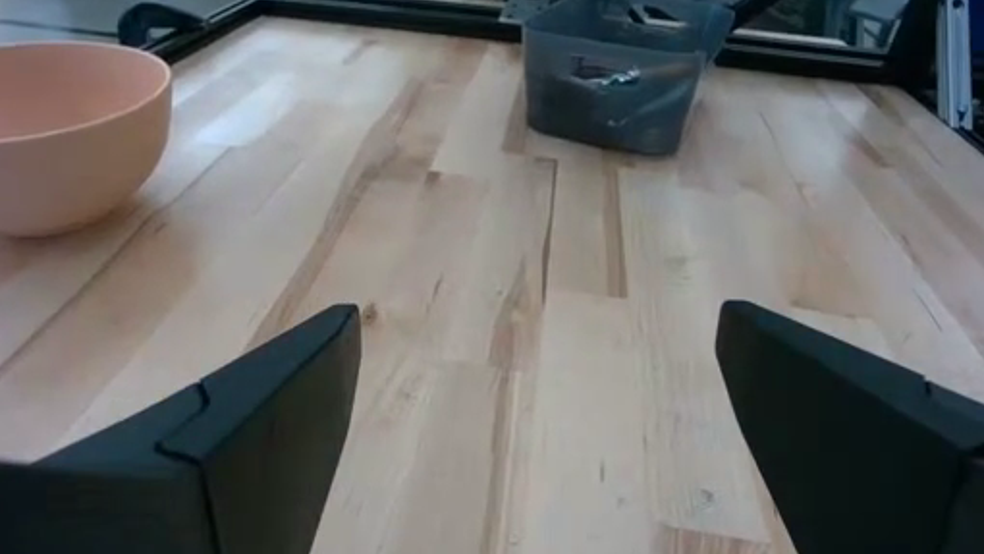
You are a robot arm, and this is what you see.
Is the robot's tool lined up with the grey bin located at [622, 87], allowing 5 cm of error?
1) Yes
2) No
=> 2) No
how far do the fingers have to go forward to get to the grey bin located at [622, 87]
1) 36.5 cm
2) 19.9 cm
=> 1) 36.5 cm
